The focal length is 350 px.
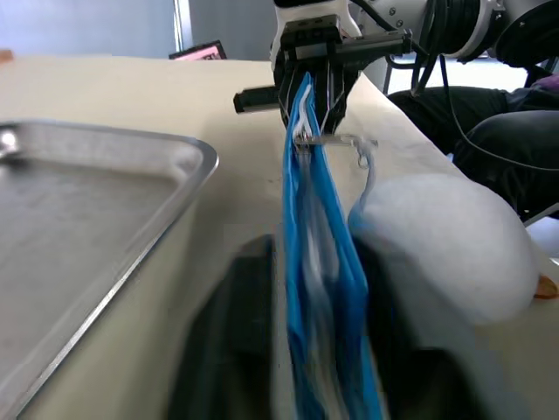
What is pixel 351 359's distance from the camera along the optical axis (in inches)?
2.84

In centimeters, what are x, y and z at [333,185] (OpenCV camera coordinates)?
(1.5, -0.6, 10.1)

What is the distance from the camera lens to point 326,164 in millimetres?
114

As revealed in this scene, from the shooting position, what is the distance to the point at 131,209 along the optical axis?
0.219 m

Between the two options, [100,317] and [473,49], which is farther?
[473,49]

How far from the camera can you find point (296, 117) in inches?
5.15

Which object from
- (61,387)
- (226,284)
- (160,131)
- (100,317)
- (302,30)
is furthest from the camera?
(160,131)

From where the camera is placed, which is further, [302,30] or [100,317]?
[302,30]

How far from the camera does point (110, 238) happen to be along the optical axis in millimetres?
195

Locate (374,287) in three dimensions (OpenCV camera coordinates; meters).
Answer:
(0.020, 0.016, 0.072)

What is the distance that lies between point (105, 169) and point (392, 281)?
253 mm

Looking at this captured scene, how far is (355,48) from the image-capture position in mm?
199

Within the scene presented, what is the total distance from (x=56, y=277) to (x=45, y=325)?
30 mm

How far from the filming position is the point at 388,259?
0.075 metres

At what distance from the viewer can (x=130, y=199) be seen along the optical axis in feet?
0.748

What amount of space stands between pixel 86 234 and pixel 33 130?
14.1cm

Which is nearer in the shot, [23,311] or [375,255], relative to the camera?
[375,255]

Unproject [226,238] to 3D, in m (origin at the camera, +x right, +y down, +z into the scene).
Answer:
(-0.030, 0.017, 0.194)

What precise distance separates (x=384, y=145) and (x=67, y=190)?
0.262m

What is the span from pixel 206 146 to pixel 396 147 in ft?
0.568

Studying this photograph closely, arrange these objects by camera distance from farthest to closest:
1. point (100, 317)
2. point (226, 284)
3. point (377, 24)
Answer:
point (377, 24) → point (100, 317) → point (226, 284)

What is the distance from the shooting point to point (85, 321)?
0.128 meters

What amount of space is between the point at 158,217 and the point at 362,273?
0.158m
